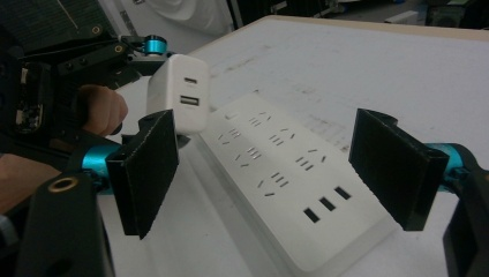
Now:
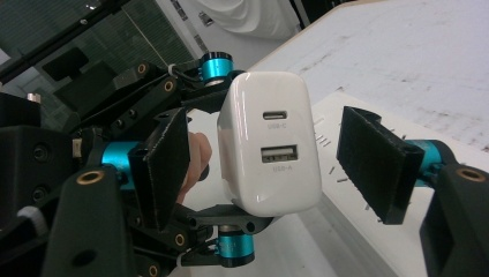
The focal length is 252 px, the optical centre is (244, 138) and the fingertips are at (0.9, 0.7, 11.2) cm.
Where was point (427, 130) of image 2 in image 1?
[311, 133]
